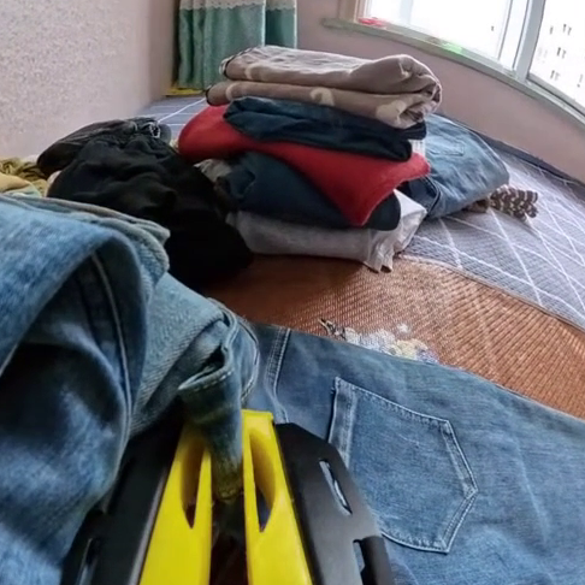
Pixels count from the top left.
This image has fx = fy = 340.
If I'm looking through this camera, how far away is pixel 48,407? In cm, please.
7.2 cm

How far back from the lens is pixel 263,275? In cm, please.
55.5 cm

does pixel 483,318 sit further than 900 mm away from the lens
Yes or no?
No

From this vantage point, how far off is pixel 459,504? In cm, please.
29.8 cm

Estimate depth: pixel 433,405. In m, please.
0.402 m

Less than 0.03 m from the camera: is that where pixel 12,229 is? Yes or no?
No

